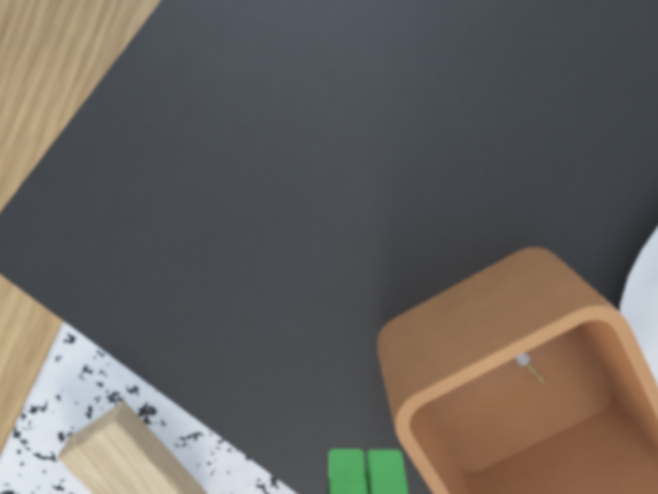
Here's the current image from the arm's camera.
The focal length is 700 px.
1. Of the spot at pixel column 29, row 70 and the bin near column 524, row 430, which one is farther from the camera?
spot at pixel column 29, row 70
2. Find the real distance, not the image one, between the block near column 134, row 475 and the bin near column 524, row 430. Answer in millimetres. Just the number.
229
3. Report the depth value at the spot at pixel column 528, row 70. Answer in millimetres. Just the number.
356
4. is the block near column 134, row 475 closer than 700 millimetres to the camera
Yes
5. Let me know the depth of the spot at pixel column 345, row 185. Answer in millimetres. Just the number.
369
